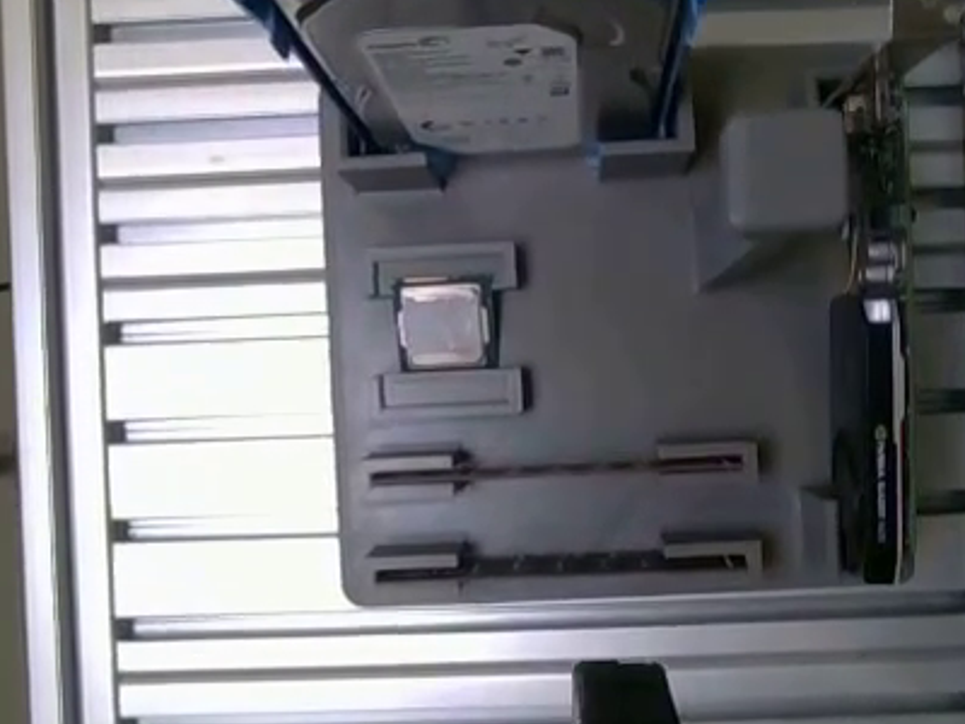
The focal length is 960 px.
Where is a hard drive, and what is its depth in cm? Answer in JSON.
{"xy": [464, 25], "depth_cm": 24.3}
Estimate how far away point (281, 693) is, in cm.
37.7
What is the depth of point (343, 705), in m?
0.38
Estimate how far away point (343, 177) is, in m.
0.34
